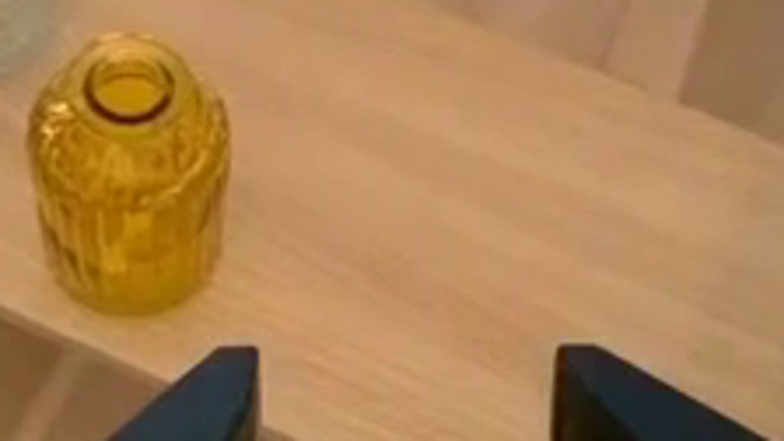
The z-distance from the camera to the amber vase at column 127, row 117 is 322 millimeters.
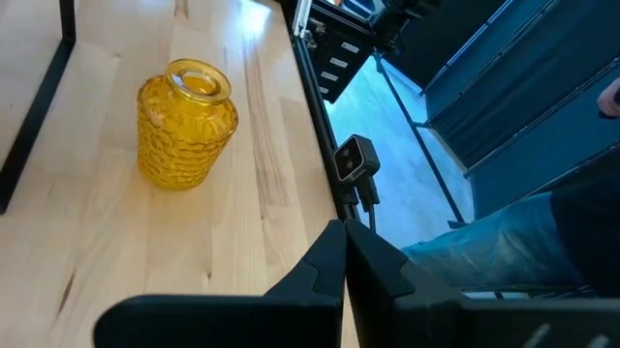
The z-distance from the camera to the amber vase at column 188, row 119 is 224 millimeters.
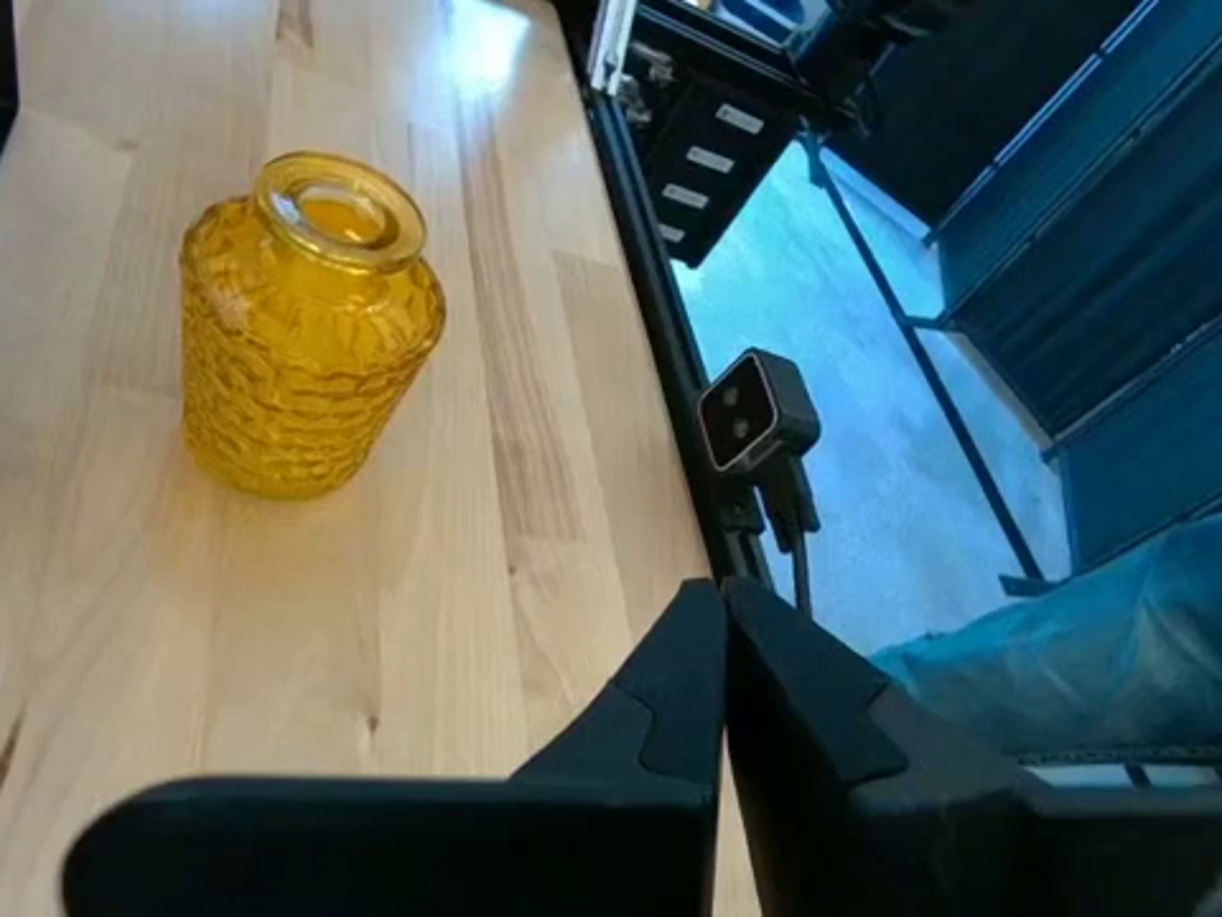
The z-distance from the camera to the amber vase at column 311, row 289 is 222 millimeters.
